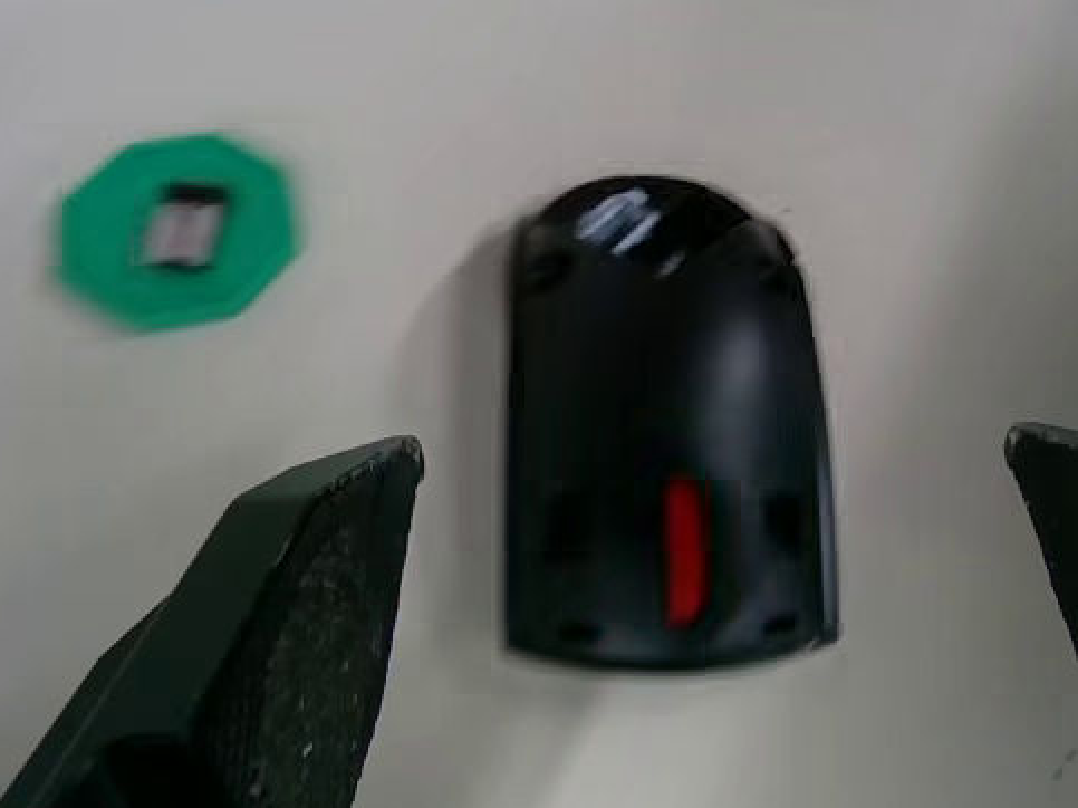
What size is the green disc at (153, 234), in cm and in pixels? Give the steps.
Actual size ≈ 4.6 cm
Edges: (61, 247), (294, 216)
Size in pixels = √((294 − 61)² + (247 − 216)²) = 235 px
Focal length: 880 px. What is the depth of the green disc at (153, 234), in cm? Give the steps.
Depth = focal length × actual size / size in pixels = 880 × 4.6 / 235 = 17.2 cm
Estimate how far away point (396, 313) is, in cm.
17.9
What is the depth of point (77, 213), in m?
0.18
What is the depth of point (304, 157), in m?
0.19
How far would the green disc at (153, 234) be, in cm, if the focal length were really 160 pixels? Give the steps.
Depth = focal length × actual size / size in pixels = 160 × 4.6 / 235 = 3.1 cm
